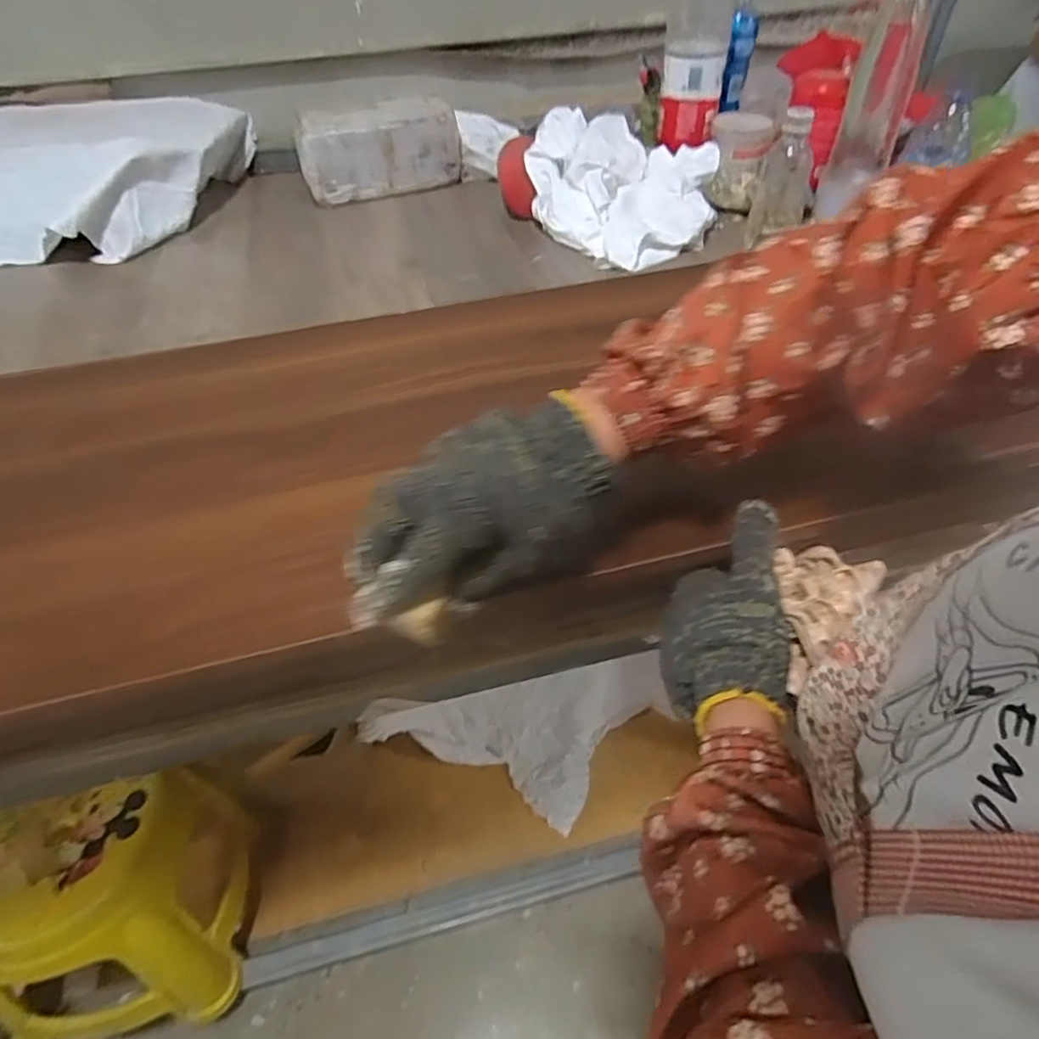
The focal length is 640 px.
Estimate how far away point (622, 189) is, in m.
0.824
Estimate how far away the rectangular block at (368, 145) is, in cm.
97.5
